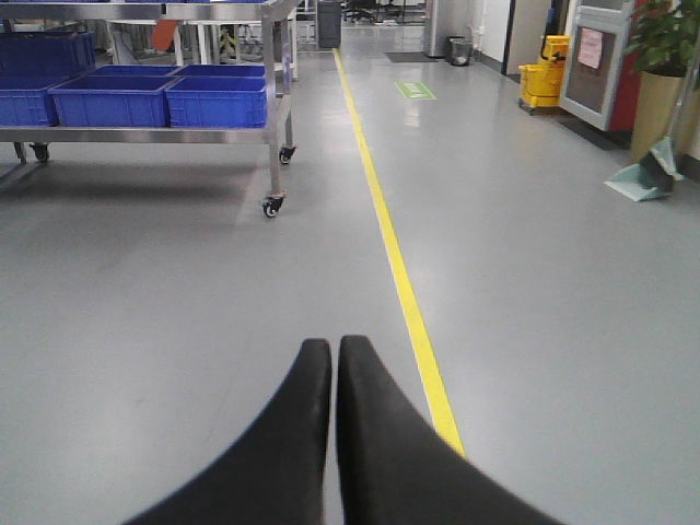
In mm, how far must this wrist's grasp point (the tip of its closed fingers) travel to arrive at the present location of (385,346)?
1511

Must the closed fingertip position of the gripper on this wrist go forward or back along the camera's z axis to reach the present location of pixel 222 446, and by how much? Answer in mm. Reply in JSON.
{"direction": "forward", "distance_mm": 1142}

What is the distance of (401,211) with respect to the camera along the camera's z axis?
2.461 meters

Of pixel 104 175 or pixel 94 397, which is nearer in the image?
pixel 94 397

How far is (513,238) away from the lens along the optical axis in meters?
2.234

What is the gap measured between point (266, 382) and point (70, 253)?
109.3cm

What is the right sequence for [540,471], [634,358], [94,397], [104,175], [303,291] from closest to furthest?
[540,471] → [94,397] → [634,358] → [303,291] → [104,175]

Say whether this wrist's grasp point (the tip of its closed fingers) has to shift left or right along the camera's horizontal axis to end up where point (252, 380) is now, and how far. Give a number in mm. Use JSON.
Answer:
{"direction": "left", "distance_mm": 233}

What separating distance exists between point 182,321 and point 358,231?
862 millimetres

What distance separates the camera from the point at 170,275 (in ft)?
6.383

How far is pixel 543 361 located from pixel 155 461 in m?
1.050

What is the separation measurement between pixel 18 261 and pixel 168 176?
0.947m

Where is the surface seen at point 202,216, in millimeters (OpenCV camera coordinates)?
(-599, -106, 2403)

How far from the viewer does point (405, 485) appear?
6.6 cm

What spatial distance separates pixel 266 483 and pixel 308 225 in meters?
2.256

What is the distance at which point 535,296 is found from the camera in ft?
6.077

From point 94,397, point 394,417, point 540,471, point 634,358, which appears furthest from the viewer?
point 634,358

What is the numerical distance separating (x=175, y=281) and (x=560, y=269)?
1395mm

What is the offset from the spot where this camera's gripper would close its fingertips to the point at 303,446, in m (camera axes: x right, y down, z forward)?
(-0.005, -0.002, -0.045)

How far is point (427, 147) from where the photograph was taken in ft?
10.918

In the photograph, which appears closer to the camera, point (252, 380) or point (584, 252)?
point (252, 380)

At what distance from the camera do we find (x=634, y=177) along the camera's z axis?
9.188ft

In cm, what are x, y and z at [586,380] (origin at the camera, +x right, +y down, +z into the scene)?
(67.1, 37.9, 148.5)

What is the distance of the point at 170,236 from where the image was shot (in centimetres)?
222.0

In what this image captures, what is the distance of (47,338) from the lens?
161.9cm

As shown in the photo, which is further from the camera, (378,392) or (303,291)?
(303,291)

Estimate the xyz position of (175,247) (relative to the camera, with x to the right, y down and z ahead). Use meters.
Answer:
(-0.638, 0.031, 2.130)
